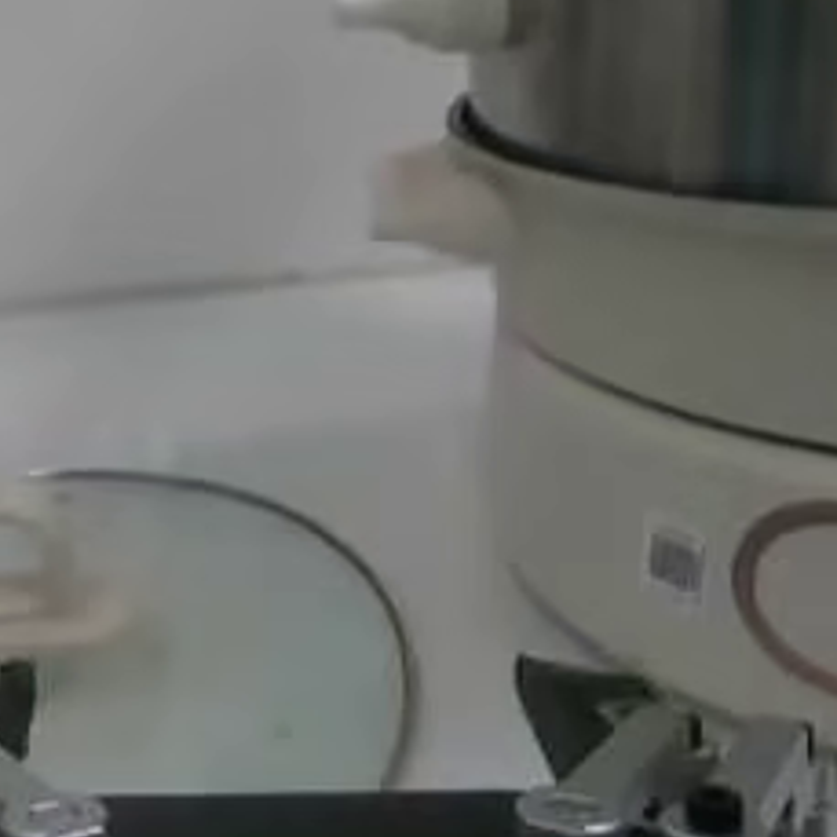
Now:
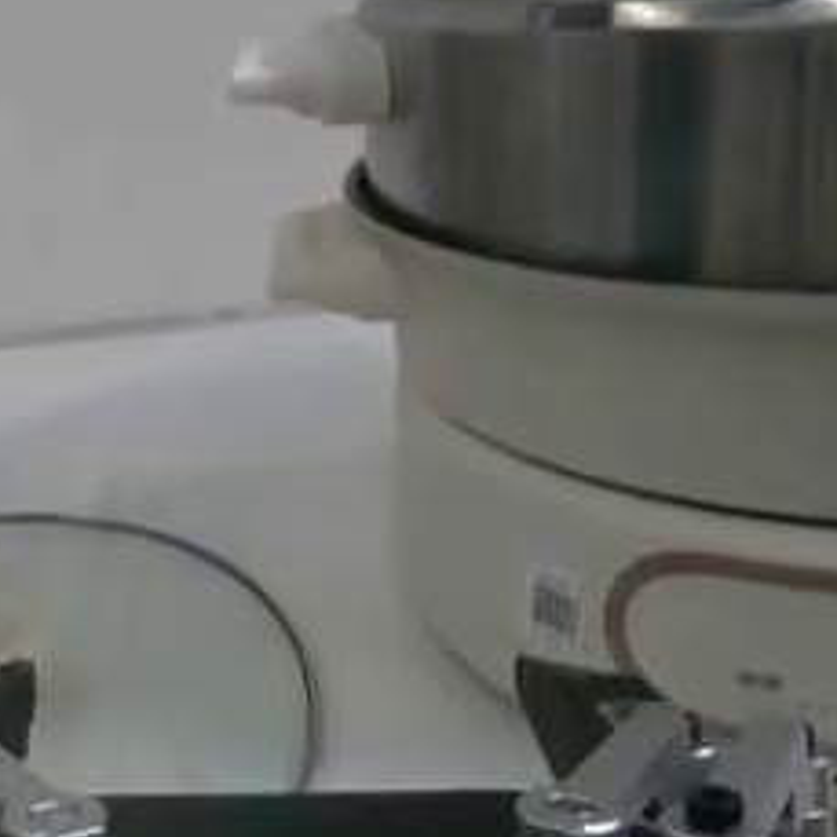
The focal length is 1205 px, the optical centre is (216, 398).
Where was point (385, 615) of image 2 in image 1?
[477, 576]
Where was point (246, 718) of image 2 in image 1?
[336, 679]
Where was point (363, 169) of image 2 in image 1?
[468, 106]
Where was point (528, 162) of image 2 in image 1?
[666, 83]
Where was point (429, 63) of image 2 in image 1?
out of view
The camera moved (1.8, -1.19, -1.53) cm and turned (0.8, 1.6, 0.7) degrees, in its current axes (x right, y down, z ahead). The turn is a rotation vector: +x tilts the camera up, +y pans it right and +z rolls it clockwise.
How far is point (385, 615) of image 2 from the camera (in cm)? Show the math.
Same point in image 1: (477, 576)
Lens distortion: small
Corrected for the turn = (477, 576) rotated by (-0.8, -1.6, -0.7) degrees = (445, 589)
Disparity in x = 445 - 385 = 60 px
Pixels from centre = 445 - 216 = 229 px
Depth = (focal length * move right - pixels from centre * move ahead) / disparity = (1205 * 1.8 - 229 * (-1.53)) / 60 = (2169 - (-350.37)) / 60 = 2519.37 / 60 = 42.0 cm
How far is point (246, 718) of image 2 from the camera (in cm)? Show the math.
Same point in image 1: (336, 679)
Lens distortion: small
Corrected for the turn = (336, 679) rotated by (-0.8, -1.6, -0.7) degrees = (306, 695)
Disparity in x = 306 - 246 = 60 px
Pixels from centre = 306 - 216 = 90 px
Depth = (focal length * move right - pixels from centre * move ahead) / disparity = (1205 * 1.8 - 90 * (-1.53)) / 60 = (2169 - (-137.7)) / 60 = 2306.7 / 60 = 38.4 cm
